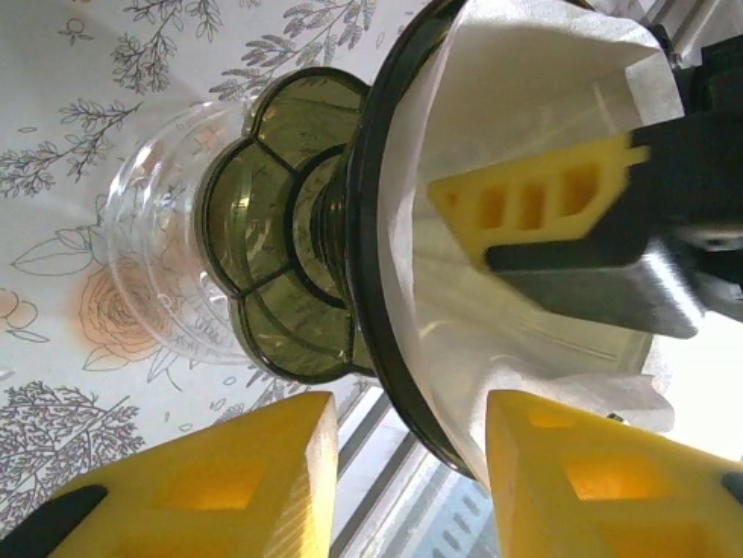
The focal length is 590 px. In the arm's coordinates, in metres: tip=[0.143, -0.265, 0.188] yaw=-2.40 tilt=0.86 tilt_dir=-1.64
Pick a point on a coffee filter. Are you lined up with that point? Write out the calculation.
Coffee filter: at (528, 79)
Where the gripper would land if lowered vertically: (119, 327)
Error right in the picture ~ 0.031 m
Error up in the picture ~ 0.061 m
Picture right, in the arm's axes = (cos(yaw), sin(yaw)) = (cos(-2.40), sin(-2.40)) = (-0.737, -0.675)
Picture up, in the arm's axes = (-sin(yaw), cos(yaw)) = (0.675, -0.737)
Move = error right * picture right + error up * picture up = 0.031 * (-0.737, -0.675) + 0.061 * (0.675, -0.737) = (0.018, -0.066) m
New position = tip + move = (0.143, -0.265) + (0.018, -0.066) = (0.161, -0.331) m
Length of the move = sqrt(0.018**2 + (-0.066)**2) = 0.068 m
Lined up (within 0.02 m)? 0.068 >= 0.02, so no
